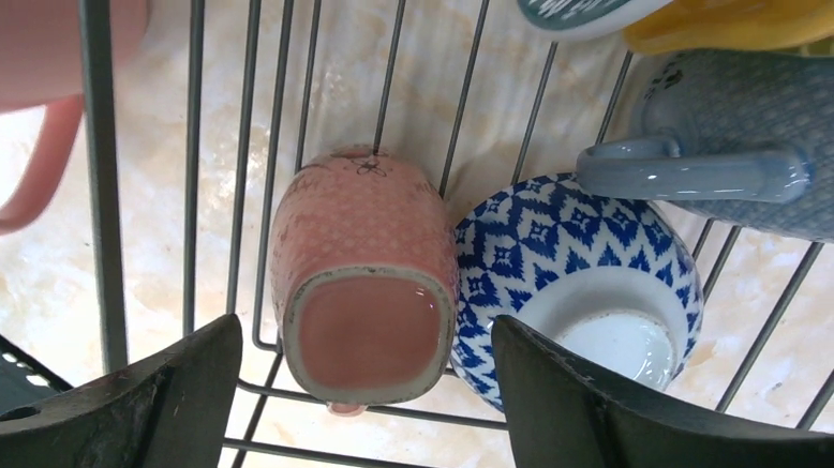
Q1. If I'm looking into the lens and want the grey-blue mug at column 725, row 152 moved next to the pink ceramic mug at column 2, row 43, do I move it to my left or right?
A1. right

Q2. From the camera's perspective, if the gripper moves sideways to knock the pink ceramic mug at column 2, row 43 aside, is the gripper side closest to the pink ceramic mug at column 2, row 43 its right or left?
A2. left

